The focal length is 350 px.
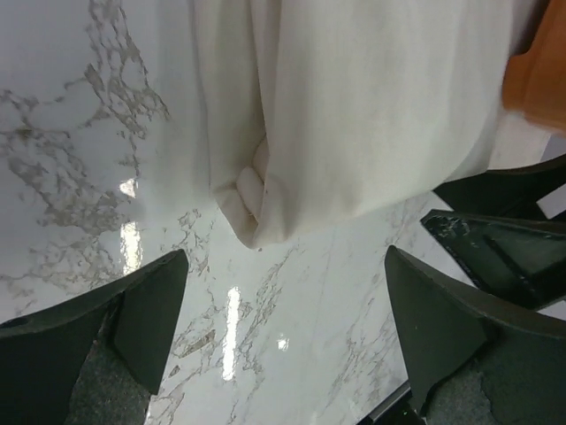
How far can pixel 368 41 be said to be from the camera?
0.136m

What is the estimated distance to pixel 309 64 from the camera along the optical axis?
131 mm

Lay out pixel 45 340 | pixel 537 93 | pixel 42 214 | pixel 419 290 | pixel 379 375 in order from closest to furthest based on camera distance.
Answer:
1. pixel 45 340
2. pixel 419 290
3. pixel 42 214
4. pixel 537 93
5. pixel 379 375

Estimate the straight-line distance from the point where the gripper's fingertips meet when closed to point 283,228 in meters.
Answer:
0.014

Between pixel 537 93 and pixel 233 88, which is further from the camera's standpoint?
pixel 537 93

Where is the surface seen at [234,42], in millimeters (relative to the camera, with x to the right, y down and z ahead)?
(-24, -78, 157)

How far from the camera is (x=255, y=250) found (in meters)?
0.219

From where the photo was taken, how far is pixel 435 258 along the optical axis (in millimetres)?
439

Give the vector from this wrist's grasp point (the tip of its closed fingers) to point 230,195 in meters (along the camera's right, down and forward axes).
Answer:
(-0.029, -0.029, 0.038)

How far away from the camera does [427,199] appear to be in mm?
354

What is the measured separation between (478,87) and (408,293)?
136mm

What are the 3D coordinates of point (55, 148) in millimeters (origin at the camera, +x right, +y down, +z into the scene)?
(-87, -24, 128)

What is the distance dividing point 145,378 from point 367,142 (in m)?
0.124

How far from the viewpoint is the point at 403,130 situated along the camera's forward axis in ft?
0.529

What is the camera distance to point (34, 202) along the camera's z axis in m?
0.130

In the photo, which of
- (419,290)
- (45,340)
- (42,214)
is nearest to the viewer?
(45,340)

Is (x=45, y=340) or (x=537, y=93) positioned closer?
(x=45, y=340)

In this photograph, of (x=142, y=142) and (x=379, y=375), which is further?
(x=379, y=375)

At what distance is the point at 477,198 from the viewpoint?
287mm

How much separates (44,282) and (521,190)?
1.050 ft

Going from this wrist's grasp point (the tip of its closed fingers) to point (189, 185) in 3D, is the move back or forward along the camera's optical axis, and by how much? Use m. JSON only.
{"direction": "forward", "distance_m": 0.021}

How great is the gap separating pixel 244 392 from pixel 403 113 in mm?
239

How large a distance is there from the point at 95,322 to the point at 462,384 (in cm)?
8.9

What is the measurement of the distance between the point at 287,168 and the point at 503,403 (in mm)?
107

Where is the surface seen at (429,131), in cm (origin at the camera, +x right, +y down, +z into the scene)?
(7.0, -4.1, 17.1)

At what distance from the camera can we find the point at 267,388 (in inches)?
11.69

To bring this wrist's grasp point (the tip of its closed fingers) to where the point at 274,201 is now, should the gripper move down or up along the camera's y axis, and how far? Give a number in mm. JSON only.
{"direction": "up", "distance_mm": 24}
